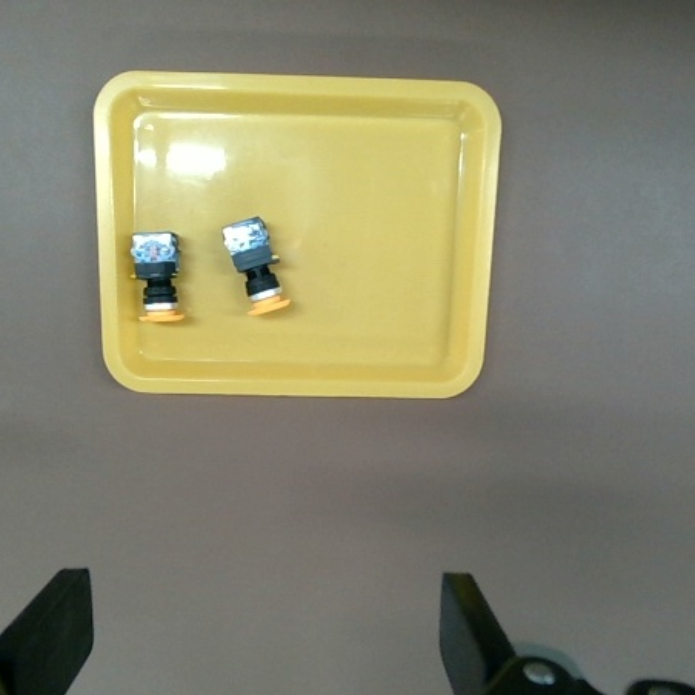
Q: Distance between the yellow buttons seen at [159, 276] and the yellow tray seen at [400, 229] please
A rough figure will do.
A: Around 8in
